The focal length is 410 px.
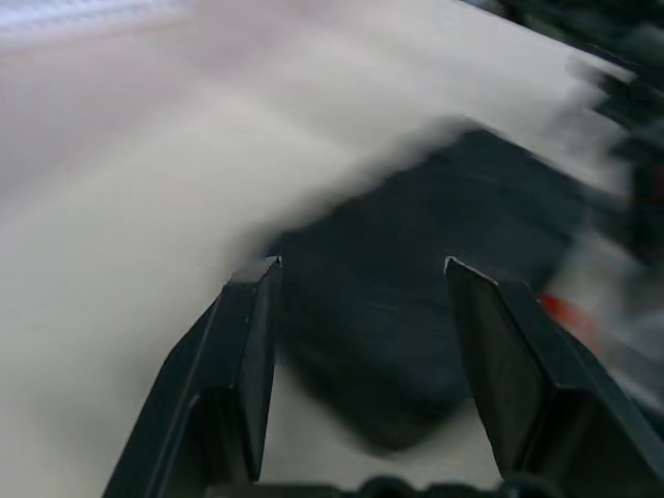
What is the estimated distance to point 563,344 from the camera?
0.214 ft

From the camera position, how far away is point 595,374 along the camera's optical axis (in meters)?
0.062

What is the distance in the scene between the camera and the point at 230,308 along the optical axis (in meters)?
0.071

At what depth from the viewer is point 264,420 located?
75mm

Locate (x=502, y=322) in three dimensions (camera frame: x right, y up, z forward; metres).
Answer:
(0.030, -0.013, 0.072)

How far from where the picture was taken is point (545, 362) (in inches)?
2.45

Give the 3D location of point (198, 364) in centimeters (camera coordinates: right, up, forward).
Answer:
(-2.0, -1.8, 6.3)

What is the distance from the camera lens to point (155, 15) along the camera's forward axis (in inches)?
16.08

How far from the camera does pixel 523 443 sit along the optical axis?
2.61 inches

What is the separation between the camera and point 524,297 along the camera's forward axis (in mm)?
76

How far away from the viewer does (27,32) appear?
357 mm

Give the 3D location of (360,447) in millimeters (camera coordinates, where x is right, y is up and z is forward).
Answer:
(13, -88, 181)
